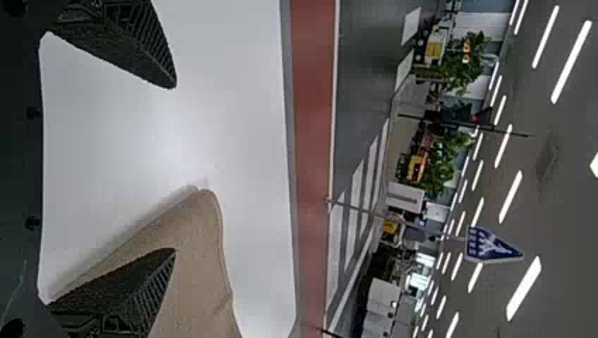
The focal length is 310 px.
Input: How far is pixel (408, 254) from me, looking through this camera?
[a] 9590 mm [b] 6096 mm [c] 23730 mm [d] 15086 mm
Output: a
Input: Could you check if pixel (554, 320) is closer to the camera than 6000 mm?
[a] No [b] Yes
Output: b
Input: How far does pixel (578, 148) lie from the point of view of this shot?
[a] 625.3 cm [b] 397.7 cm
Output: b
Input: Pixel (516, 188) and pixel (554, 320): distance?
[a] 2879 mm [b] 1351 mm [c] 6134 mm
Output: a
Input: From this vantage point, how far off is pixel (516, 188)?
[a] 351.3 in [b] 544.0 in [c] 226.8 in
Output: c
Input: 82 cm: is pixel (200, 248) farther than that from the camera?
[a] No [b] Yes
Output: a
